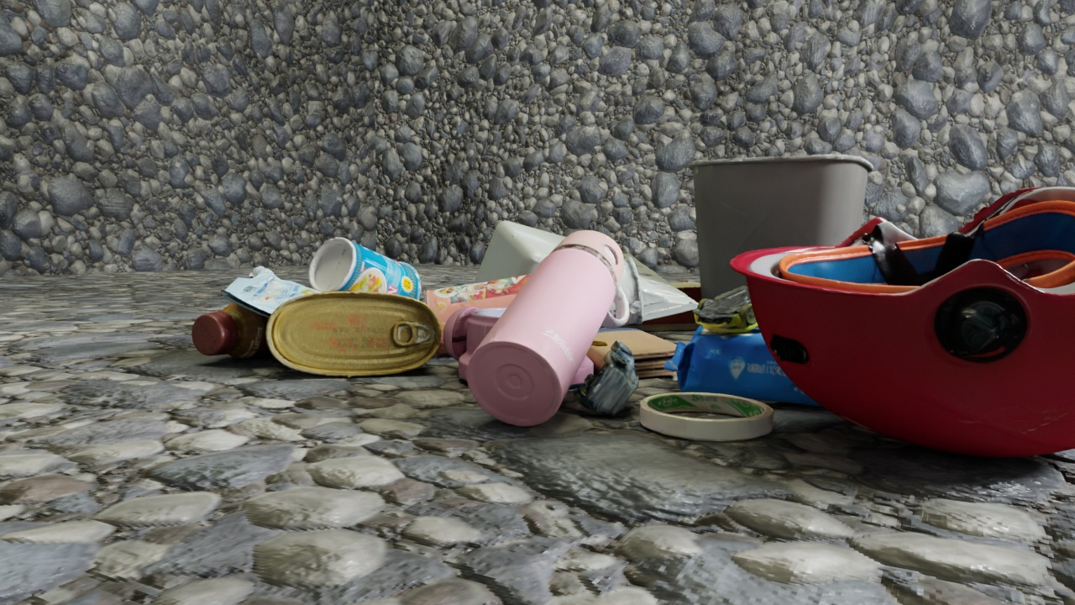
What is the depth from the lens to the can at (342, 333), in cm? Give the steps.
Edge pixels: (265, 333), (440, 333)
Physical size across the line of sight ~ 15.6 cm
Apparent size = 440 - 265 = 175 px
Focal length ~ 770 px
Distance from the camera = focal length * physical size / apparent size = 770 * 15.6 / 175 = 68.6 cm
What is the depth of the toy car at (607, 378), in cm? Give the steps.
Edge pixels: (630, 350), (584, 407)
Physical size across the line of sight ~ 5.4 cm
Apparent size = sqrt((630 - 584)**2 + (407 - 350)**2) = 73 px
Distance from the camera = focal length * physical size / apparent size = 770 * 5.4 / 73 = 57.0 cm
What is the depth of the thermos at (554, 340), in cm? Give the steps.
Edge pixels: (598, 232), (494, 418)
Physical size across the line of sight ~ 15.7 cm
Apparent size = sqrt((598 - 494)**2 + (418 - 232)**2) = 213 px
Distance from the camera = focal length * physical size / apparent size = 770 * 15.7 / 213 = 56.8 cm
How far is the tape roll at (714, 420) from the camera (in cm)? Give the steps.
Edge pixels: (638, 413), (773, 421)
Physical size across the line of sight ~ 8.9 cm
Apparent size = sqrt((773 - 638)**2 + (421 - 413)**2) = 135 px
Distance from the camera = focal length * physical size / apparent size = 770 * 8.9 / 135 = 50.8 cm
